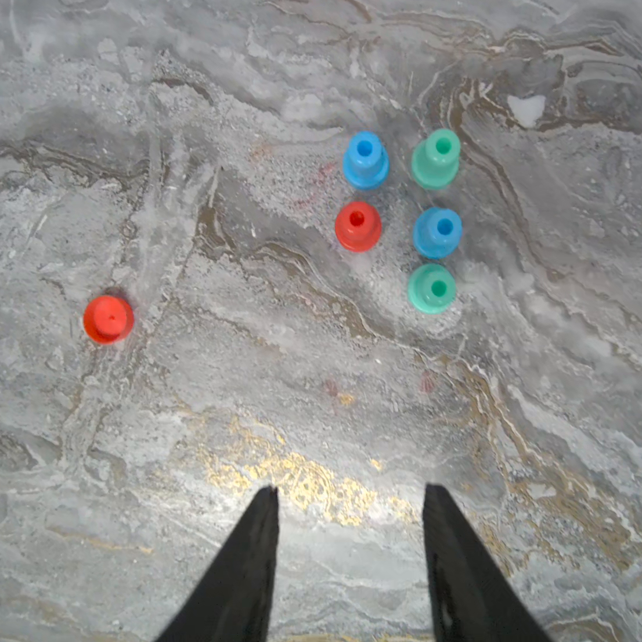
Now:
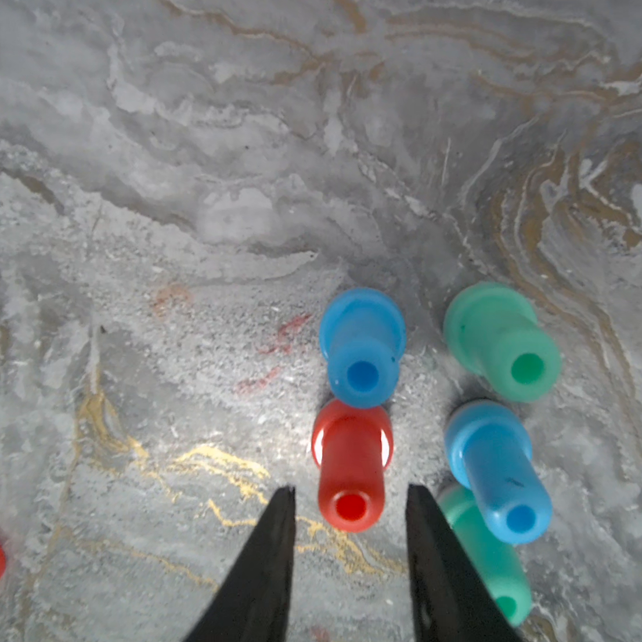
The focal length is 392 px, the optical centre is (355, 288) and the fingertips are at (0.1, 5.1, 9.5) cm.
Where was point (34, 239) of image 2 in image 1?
[194, 118]
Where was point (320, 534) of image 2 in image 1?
[334, 306]
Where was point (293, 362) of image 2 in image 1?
[326, 190]
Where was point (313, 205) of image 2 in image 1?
[342, 103]
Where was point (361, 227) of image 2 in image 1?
[366, 115]
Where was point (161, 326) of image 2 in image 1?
[254, 167]
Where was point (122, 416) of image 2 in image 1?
[224, 222]
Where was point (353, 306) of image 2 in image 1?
[361, 144]
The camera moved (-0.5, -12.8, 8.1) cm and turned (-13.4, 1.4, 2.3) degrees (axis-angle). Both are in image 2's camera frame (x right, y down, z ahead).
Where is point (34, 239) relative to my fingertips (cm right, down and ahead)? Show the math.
Match in image 1: (194, 118)
Lens distortion: small, but non-square pixels can throw off triangulation
Depth by eye: about 12.3 cm
Right of the camera = (x - centre x) * depth / focal length = (34 - 355) * 12.3 / 392 = -10.1 cm
Down from the camera = (y - centre y) * depth / focal length = (239 - 288) * 12.3 / 392 = -1.5 cm
From the fingertips = (right, down, depth) - fingertips = (-10.1, -1.5, 12.3) - (0.1, 5.1, 9.5) = (-10.2, -6.6, 2.8) cm
Between the fingers? no
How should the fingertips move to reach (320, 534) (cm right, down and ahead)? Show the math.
Match in image 1: (334, 306)
Lens distortion: small
With the camera's turn undone = (334, 306) rotated by (13.4, -1.4, -2.3) degrees = (323, 214)
Disparity in y = 214 - 534 = -320 px
Pixels from centre = 214 - 288 = -74 px
Depth = (focal length * move down - pixels from centre * move ahead) / disparity = (392 * (-12.8) - (-74) * 8.1) / (-320) = (-5017.6 - (-599.4)) / (-320) = -4418.2 / (-320) = 13.8 cm
Right of the camera: about -1.2 cm
Down from the camera: about 8.1 cm
From the fingertips = (right, down, depth) - fingertips = (-1.2, 8.1, 13.8) - (0.1, 5.1, 9.5) = (-1.3, 3.0, 4.3) cm
Between the fingers? no
